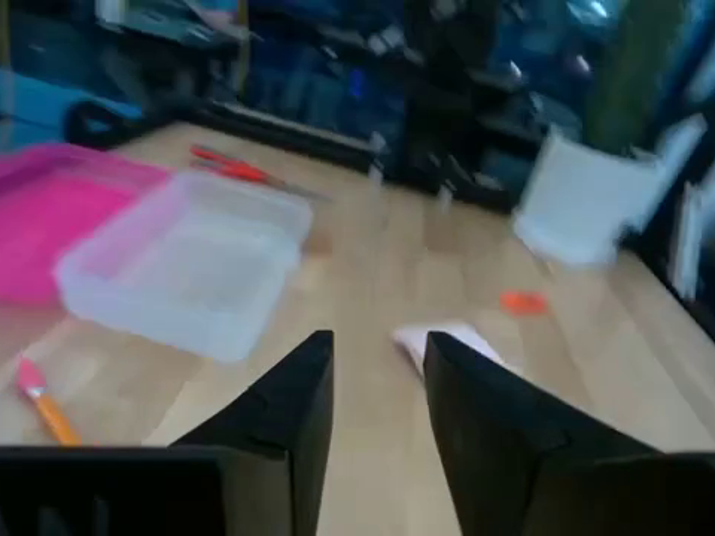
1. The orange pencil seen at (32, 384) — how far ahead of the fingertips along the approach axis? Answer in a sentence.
In the gripper's forward direction, the gap from the tips to the orange pencil seen at (32, 384) measures 13.2 cm.
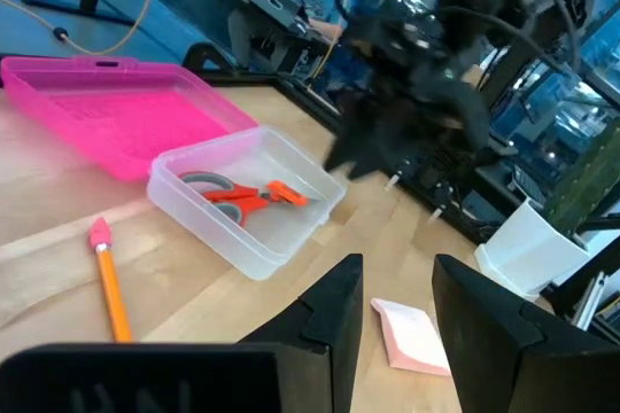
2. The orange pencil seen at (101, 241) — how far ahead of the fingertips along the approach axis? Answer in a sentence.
In the gripper's forward direction, the gap from the tips to the orange pencil seen at (101, 241) measures 13.6 cm.
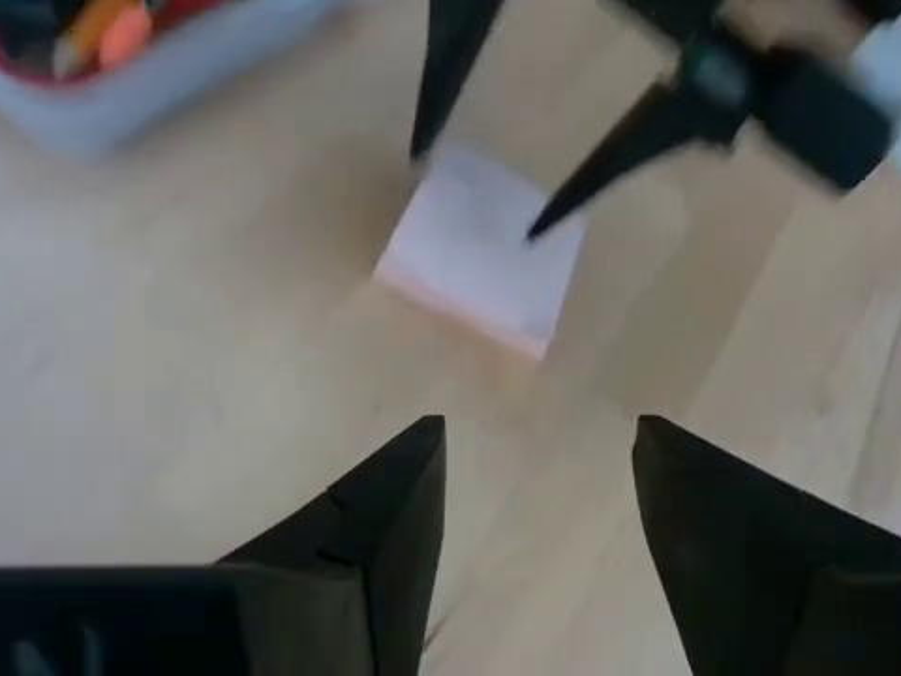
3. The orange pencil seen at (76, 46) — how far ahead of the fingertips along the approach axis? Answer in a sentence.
In the gripper's forward direction, the gap from the tips to the orange pencil seen at (76, 46) measures 12.7 cm.
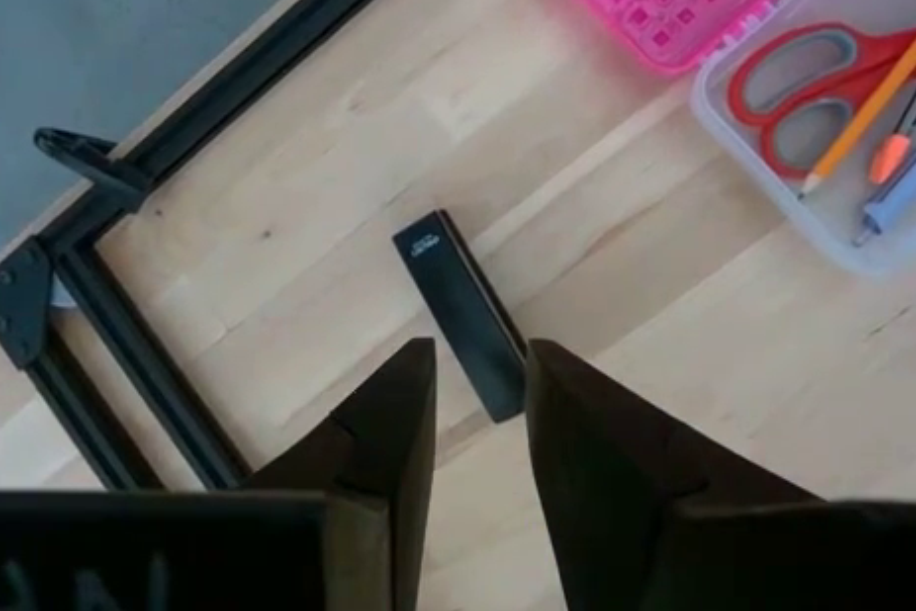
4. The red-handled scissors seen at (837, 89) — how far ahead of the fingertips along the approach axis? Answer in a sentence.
In the gripper's forward direction, the gap from the tips to the red-handled scissors seen at (837, 89) measures 25.0 cm.
